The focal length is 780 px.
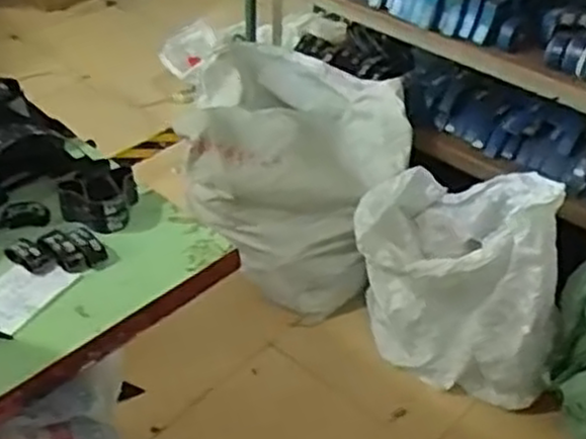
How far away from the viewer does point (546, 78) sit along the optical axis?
176.9 cm

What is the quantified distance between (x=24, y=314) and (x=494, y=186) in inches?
43.42

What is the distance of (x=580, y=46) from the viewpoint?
67.54 inches

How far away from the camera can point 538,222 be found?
1580 mm

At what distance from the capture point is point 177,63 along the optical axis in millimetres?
2711

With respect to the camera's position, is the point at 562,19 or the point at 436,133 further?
the point at 436,133

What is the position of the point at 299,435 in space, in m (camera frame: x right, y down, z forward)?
(0.014, 0.497, 1.786)

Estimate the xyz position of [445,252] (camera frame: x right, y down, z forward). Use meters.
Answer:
(0.383, 0.082, 1.942)

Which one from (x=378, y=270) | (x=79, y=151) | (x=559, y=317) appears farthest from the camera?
(x=378, y=270)

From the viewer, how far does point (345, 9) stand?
2.098 meters

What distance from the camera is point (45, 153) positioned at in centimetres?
127.8

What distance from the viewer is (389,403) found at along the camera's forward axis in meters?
1.879

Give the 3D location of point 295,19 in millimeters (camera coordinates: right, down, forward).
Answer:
(7, -650, 2523)

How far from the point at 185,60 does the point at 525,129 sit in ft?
4.067

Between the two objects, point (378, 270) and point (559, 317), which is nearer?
point (559, 317)

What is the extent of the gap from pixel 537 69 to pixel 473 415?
0.822m

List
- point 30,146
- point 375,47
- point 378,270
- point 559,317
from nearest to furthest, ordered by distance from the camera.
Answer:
point 30,146, point 559,317, point 378,270, point 375,47

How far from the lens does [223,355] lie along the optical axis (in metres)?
1.949

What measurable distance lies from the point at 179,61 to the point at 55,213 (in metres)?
1.550

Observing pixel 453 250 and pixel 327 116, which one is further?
pixel 327 116

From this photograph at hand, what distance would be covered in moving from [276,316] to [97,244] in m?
0.924

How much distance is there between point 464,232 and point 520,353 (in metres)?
0.315

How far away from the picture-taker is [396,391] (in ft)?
6.244
